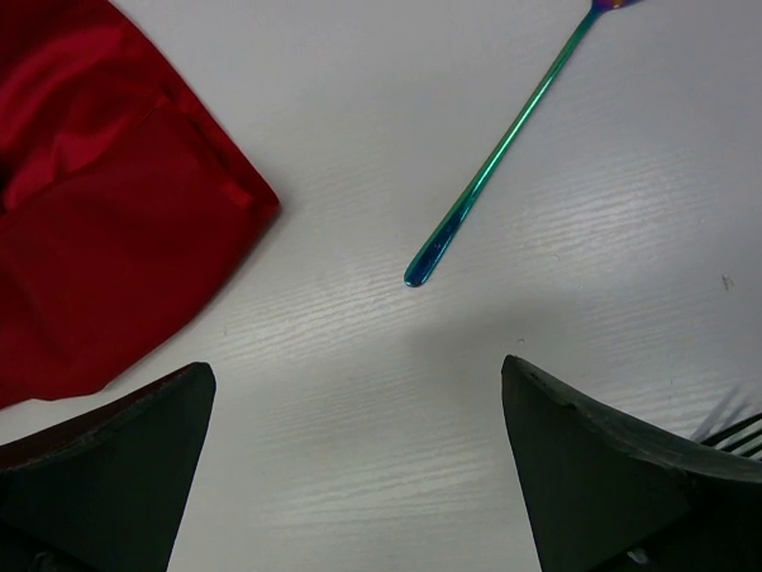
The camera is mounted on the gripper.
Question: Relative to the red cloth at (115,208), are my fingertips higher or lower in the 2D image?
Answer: lower

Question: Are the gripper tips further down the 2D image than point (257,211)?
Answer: yes

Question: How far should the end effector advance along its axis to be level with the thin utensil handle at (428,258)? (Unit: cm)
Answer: ~10.2 cm

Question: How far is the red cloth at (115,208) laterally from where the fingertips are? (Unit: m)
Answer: 0.147 m left

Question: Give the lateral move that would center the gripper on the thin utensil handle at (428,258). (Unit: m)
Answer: 0.034 m right

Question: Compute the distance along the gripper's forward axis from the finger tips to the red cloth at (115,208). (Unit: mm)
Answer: ~154 mm

